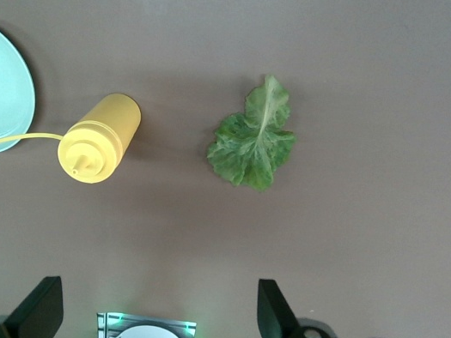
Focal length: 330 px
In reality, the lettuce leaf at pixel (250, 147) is 10.5 centimeters wide.
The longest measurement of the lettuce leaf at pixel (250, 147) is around 15.4 centimeters.
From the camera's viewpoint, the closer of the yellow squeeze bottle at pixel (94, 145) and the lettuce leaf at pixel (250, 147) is the yellow squeeze bottle.
